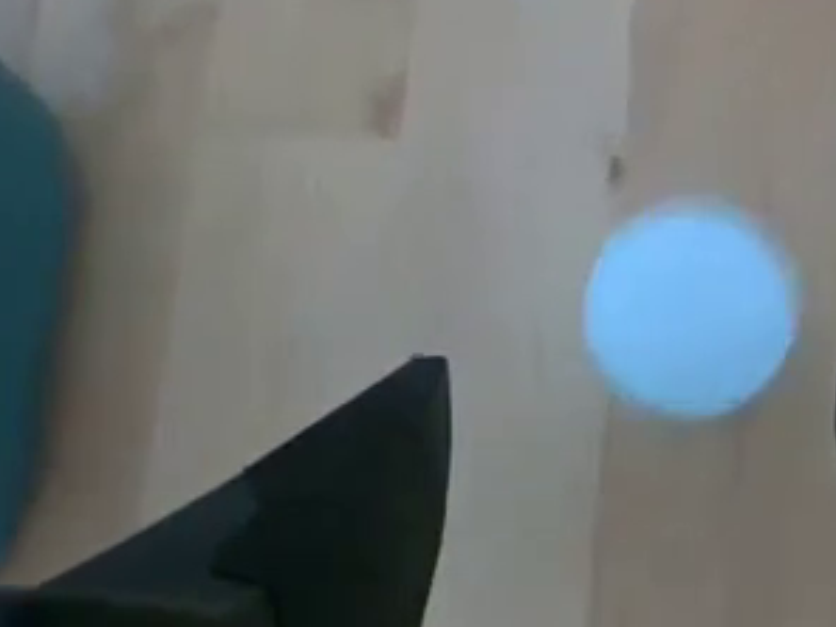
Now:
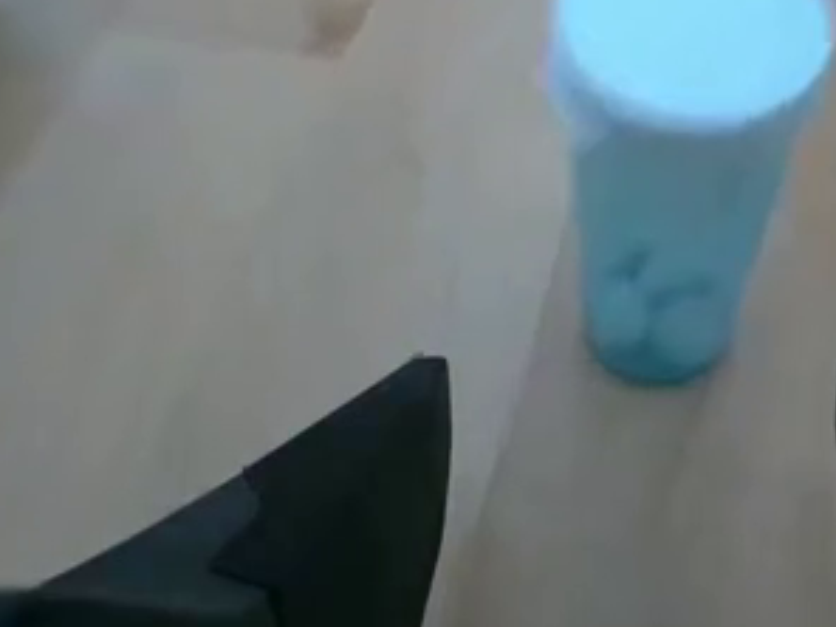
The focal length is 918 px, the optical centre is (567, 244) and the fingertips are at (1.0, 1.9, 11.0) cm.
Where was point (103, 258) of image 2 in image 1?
[267, 356]
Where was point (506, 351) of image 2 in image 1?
[589, 389]
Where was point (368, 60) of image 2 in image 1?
[423, 134]
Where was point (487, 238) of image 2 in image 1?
[556, 291]
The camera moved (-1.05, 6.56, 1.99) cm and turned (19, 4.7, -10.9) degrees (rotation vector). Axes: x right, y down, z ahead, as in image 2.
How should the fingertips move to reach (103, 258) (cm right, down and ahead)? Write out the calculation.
Match in image 1: (267, 356)
Lens distortion: small
Without the rotation = (267, 356) rotated by (-19, -4.7, 10.9) degrees = (99, 621)
Parallax in y = 621 − 258 = 363 px
Pixels from centre = 621 − 244 = 377 px
Depth = (focal length × move down − pixels from centre × move ahead) / parallax = (918 × 6.56 − 377 × 1.99) / 363 = (6022.08 − 750.23) / 363 = 5271.85 / 363 = 14.5 cm
Right of the camera = (x − centre x) × depth / focal length = (103 − 567) × 14.5 / 918 = -7.3 cm
Down from the camera = (y − centre y) × depth / focal length = (258 − 244) × 14.5 / 918 = 0.2 cm
From the fingertips = (right, down, depth) − fingertips = (-7.3, 0.2, 14.5) − (1.0, 1.9, 11.0) = (-8.3, -1.7, 3.5) cm
Between the fingers? no
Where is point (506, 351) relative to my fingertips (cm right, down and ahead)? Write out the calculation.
Match in image 1: (589, 389)
Lens distortion: small
Without the rotation = (589, 389) rotated by (-19, -4.7, 10.9) degrees = (449, 725)
Parallax in y = 725 − 351 = 374 px
Pixels from centre = 725 − 244 = 481 px
Depth = (focal length × move down − pixels from centre × move ahead) / parallax = (918 × 6.56 − 481 × 1.99) / 374 = (6022.08 − 957.19) / 374 = 5064.89 / 374 = 13.5 cm
Right of the camera = (x − centre x) × depth / focal length = (506 − 567) × 13.5 / 918 = -0.9 cm
Down from the camera = (y − centre y) × depth / focal length = (351 − 244) × 13.5 / 918 = 1.6 cm
From the fingertips = (right, down, depth) − fingertips = (-0.9, 1.6, 13.5) − (1.0, 1.9, 11.0) = (-1.9, -0.3, 2.5) cm
Between the fingers? no
